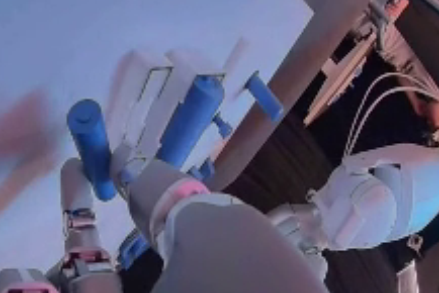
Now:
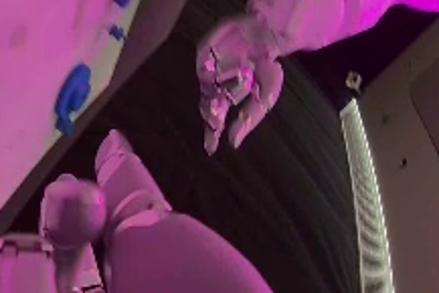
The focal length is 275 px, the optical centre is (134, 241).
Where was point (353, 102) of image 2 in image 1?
[411, 264]
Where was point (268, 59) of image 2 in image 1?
[317, 253]
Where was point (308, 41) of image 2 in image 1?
[358, 245]
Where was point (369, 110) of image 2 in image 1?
[426, 276]
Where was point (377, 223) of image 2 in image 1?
out of view
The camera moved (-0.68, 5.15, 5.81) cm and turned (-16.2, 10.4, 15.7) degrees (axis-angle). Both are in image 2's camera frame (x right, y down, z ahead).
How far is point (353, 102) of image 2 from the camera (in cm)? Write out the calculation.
Same point in image 1: (411, 264)
Lens distortion: too large to triangulate
Depth ≈ 228.1 cm
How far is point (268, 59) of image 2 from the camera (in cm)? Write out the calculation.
Same point in image 1: (317, 253)
Lens distortion: too large to triangulate
Depth ≈ 32.2 cm
